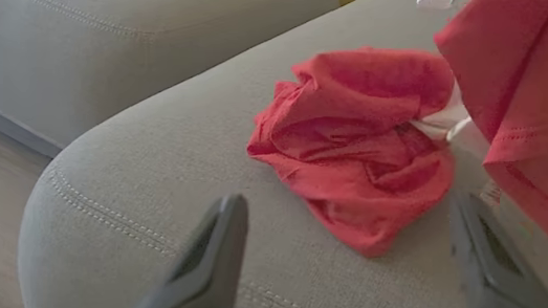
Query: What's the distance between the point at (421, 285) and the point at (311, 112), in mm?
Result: 142 millimetres
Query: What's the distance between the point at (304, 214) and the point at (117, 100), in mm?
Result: 459 millimetres
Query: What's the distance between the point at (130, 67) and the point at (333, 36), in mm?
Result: 280 millimetres
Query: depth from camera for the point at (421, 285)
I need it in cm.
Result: 33.7 centimetres
